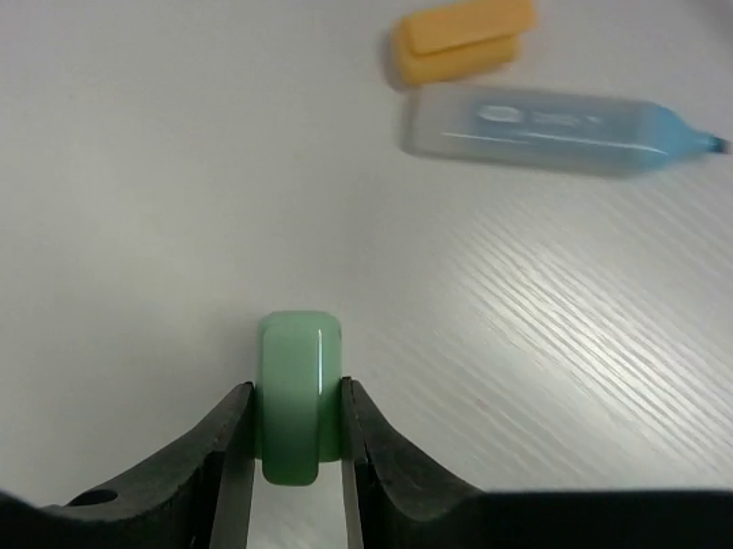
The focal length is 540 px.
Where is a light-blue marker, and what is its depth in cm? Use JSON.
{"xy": [497, 125], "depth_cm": 17.6}
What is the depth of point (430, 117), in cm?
18.3
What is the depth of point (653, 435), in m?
0.181
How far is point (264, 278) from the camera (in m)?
0.192
